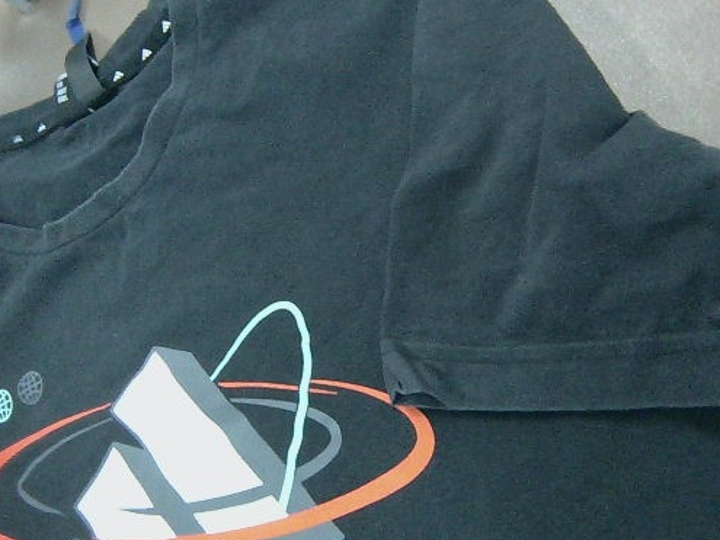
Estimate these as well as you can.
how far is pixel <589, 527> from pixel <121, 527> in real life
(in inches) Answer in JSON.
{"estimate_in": 8.2}
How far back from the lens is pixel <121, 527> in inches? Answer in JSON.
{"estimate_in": 12.4}
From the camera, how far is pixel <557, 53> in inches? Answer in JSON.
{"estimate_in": 10.2}
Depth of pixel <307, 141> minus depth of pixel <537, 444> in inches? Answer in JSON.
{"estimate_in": 2.6}
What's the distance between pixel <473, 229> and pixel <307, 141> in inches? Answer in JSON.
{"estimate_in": 3.7}
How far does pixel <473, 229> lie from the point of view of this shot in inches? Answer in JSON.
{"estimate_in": 10.5}
